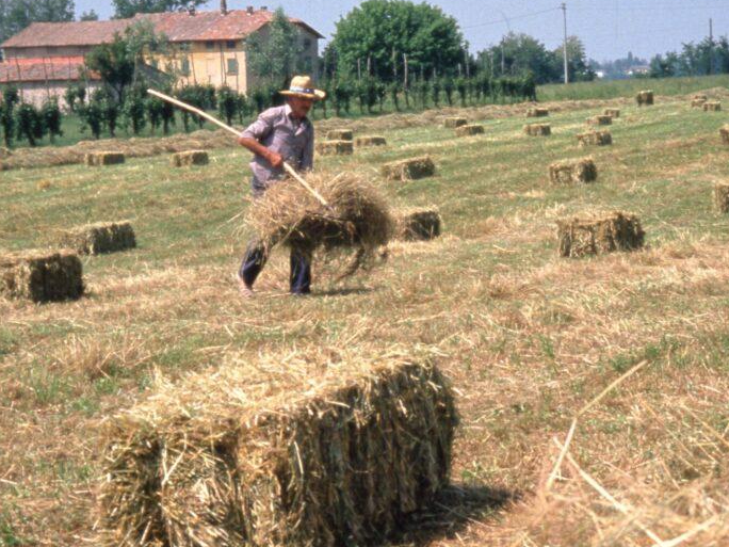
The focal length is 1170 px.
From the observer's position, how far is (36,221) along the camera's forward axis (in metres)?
23.9

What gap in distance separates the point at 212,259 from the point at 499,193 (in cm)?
850

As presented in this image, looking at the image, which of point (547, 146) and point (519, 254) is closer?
point (519, 254)

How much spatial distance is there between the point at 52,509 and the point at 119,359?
2.88 m

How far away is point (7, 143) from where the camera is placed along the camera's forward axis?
181 ft

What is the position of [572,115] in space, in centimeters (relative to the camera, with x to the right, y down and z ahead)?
(1002, -758, 5605)

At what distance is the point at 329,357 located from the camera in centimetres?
580

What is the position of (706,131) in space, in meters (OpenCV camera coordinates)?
(10.32, -4.28, 35.19)

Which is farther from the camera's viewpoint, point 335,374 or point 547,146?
point 547,146

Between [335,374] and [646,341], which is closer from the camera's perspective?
[335,374]

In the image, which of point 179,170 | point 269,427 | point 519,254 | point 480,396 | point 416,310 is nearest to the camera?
point 269,427

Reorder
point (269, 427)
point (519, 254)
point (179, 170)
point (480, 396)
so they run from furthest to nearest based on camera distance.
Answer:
point (179, 170) > point (519, 254) > point (480, 396) > point (269, 427)

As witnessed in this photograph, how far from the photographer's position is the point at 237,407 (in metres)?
5.16

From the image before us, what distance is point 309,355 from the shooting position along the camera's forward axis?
5.88 m

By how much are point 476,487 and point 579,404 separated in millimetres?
1699

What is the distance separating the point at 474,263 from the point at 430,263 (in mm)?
607

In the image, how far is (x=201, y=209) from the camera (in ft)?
79.5

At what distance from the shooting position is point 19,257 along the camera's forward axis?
14019 millimetres

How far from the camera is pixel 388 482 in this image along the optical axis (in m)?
5.43

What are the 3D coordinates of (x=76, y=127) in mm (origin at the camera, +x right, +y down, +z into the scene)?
(-17186, -8707, 69744)

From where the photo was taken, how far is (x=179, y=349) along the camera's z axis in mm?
9384

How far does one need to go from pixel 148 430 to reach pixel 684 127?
35.2m

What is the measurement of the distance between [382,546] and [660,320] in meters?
4.99
